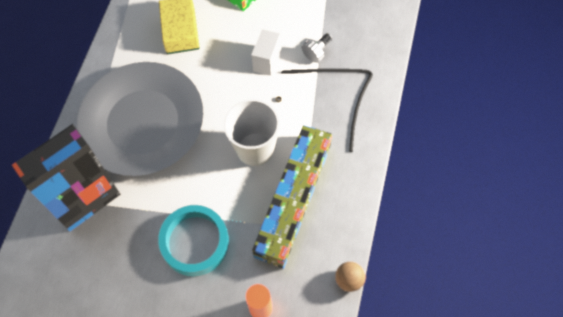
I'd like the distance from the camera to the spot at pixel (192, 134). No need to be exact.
about 101 cm
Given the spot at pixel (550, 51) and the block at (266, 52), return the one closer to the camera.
the block at (266, 52)
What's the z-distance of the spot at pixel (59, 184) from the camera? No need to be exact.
about 85 cm
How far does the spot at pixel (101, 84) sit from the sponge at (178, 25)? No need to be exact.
about 16 cm
